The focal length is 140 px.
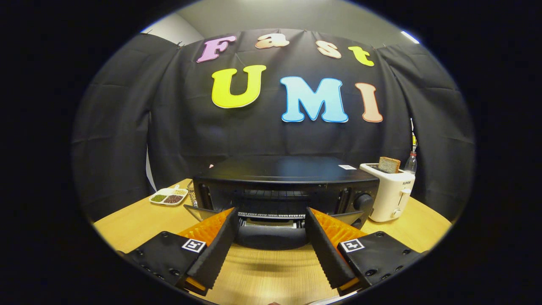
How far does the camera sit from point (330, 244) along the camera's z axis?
73mm

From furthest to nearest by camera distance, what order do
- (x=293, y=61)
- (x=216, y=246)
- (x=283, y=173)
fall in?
1. (x=293, y=61)
2. (x=283, y=173)
3. (x=216, y=246)

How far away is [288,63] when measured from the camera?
62.5 cm

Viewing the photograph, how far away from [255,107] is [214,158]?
36.3cm

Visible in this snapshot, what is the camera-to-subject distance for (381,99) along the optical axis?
0.618 meters

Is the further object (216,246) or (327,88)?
(327,88)

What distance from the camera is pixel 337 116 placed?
2.090ft

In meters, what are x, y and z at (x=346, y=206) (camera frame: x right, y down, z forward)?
(0.118, 0.091, 0.194)

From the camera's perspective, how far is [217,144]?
0.665 m

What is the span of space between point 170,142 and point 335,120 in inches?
37.57

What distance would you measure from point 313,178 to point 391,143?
813 millimetres

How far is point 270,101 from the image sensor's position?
64.4 cm

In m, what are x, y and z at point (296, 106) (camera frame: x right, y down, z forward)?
(0.107, -0.293, 0.641)

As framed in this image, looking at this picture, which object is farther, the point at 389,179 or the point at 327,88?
the point at 327,88

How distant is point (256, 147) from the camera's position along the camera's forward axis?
0.667 metres

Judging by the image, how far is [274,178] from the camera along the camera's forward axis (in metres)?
0.200

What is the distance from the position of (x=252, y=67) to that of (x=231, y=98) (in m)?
0.258

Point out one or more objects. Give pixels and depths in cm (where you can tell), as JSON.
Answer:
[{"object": "bread slice", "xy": [388, 164], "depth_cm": 32.8}, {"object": "white toaster", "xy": [389, 195], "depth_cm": 25.1}, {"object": "table", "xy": [271, 275]}, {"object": "oven door", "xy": [271, 236]}, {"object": "black toaster oven", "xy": [284, 186], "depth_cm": 18.2}, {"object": "sectioned dish", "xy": [169, 197], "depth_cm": 37.1}]
